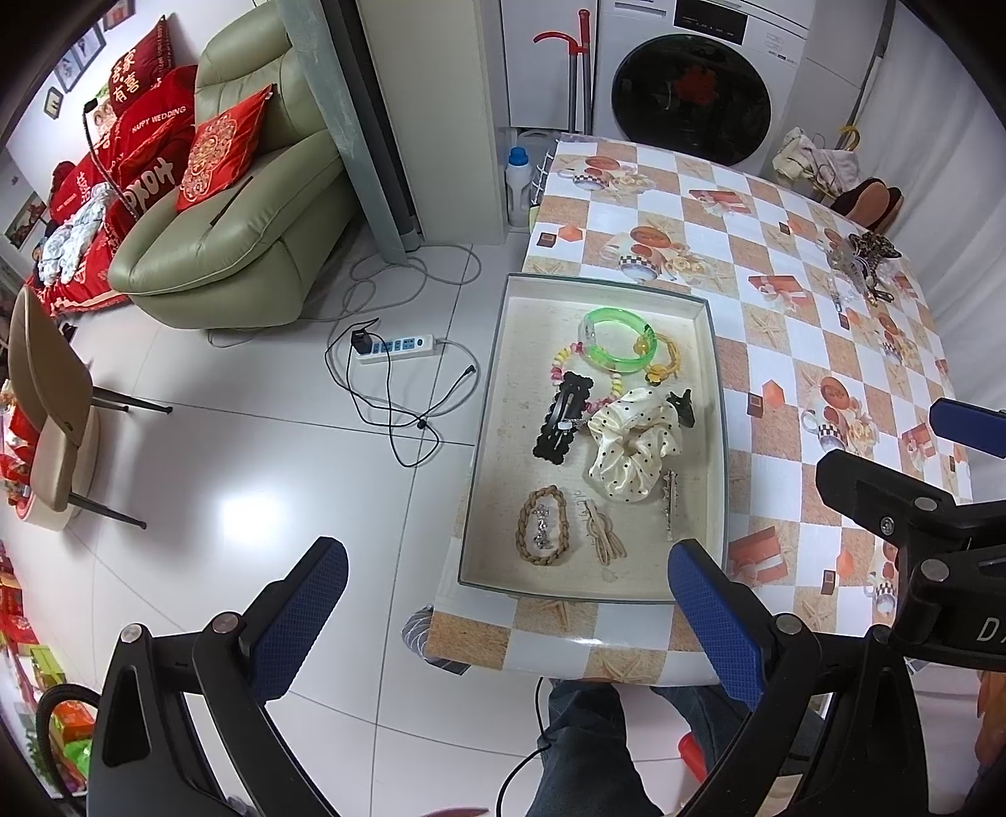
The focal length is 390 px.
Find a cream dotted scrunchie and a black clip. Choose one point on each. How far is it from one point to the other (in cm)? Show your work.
Cream dotted scrunchie: pixel (635, 450), depth ~ 30.7 cm
Black clip: pixel (563, 418), depth ~ 33.3 cm
Offset across the image ~ 6.3 cm
Depth offset = 33.3 - 30.7 = 2.6 cm
Straight-line distance = sqrt(offset across the image**2 + depth offset**2) = sqrt(6.3**2 + 2.6**2) = 6.8 cm
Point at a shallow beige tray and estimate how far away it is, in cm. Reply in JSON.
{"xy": [503, 403], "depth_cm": 35.3}
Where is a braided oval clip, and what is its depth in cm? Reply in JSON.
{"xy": [544, 526], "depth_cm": 31.0}
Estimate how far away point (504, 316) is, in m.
0.374
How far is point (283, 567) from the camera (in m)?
0.862
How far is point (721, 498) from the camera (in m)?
0.289
